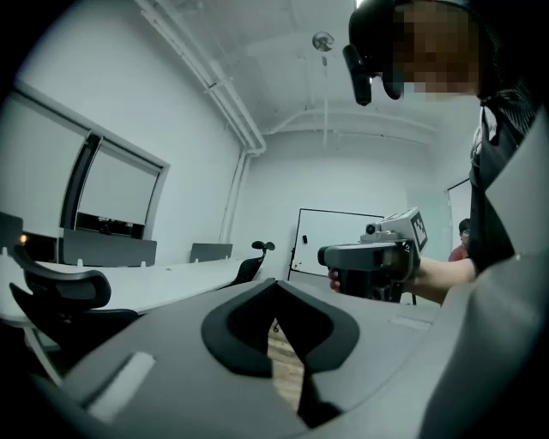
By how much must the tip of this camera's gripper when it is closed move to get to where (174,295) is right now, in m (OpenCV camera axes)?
(-0.694, 0.494, 0.571)

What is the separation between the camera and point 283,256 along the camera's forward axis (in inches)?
81.75

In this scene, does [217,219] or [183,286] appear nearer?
[183,286]

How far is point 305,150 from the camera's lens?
94.23 inches

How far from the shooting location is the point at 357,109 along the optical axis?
1710 mm

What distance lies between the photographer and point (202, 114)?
4.484 ft

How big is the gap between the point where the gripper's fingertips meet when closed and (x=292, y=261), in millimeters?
1818

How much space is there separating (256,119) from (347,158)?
2.057 m

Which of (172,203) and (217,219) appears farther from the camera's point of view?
(217,219)

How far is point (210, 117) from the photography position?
1.511m

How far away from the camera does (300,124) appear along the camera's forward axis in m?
2.235

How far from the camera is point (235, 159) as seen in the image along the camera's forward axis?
88.21 inches

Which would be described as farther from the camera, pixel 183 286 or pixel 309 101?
pixel 309 101

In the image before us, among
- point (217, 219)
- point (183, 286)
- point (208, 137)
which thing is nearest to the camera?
point (183, 286)

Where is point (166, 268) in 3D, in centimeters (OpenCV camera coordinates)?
(-106.2, 52.2, 101.7)

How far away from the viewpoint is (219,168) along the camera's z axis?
1.878 metres

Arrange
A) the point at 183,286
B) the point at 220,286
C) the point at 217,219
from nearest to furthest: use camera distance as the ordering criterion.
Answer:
1. the point at 183,286
2. the point at 220,286
3. the point at 217,219

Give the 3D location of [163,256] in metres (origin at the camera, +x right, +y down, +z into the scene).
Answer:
(-1.186, 0.436, 1.108)

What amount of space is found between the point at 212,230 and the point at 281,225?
3.700 feet

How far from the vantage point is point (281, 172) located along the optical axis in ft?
7.873

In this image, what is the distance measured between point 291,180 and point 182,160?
5.732ft

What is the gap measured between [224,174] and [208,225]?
877 mm

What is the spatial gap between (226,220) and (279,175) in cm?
127.4

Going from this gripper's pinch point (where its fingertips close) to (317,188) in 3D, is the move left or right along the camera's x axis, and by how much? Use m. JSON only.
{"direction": "right", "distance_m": 0.761}

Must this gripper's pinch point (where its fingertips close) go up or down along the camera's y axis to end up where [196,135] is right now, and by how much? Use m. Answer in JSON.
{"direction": "up", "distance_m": 1.111}

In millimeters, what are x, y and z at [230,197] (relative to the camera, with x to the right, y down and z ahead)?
(-764, -329, 2189)

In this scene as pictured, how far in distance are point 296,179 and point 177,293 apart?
228.9 cm
